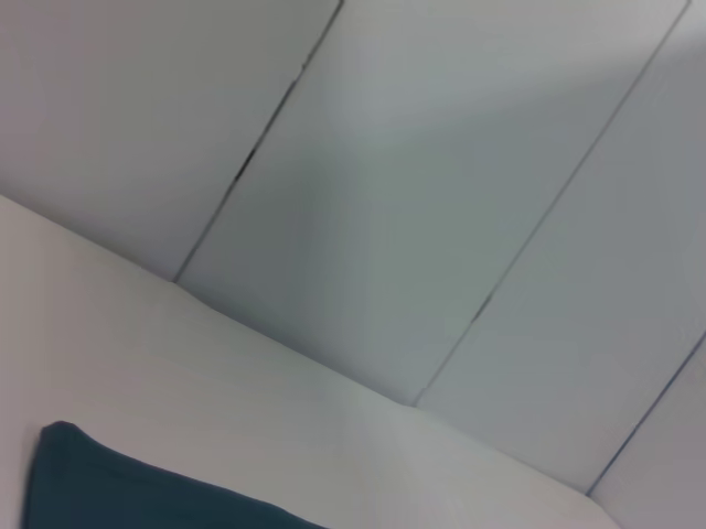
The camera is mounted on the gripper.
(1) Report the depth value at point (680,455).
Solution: 104.1 cm.
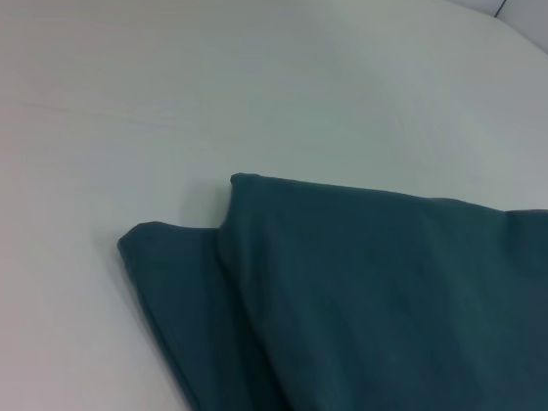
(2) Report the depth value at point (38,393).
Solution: 21.0 cm.
